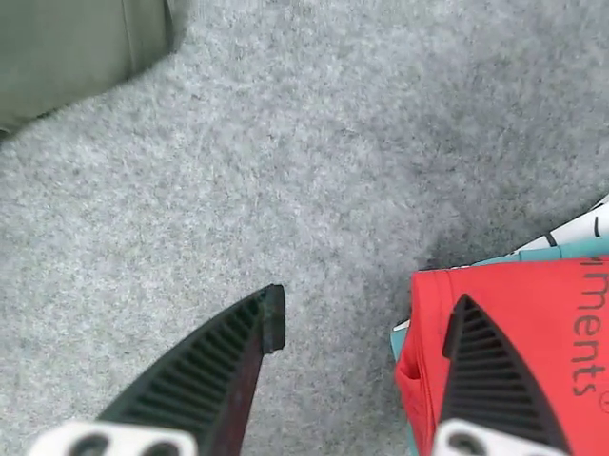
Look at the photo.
the spot at pixel (160, 124) z distance from camera: 22.4 centimetres
estimated depth of the spot at pixel (284, 407): 26.7 centimetres
distance camera to the spot at pixel (139, 275): 24.3 centimetres
farther from lens, the spot at pixel (115, 45) or the spot at pixel (180, 425): The spot at pixel (115, 45)
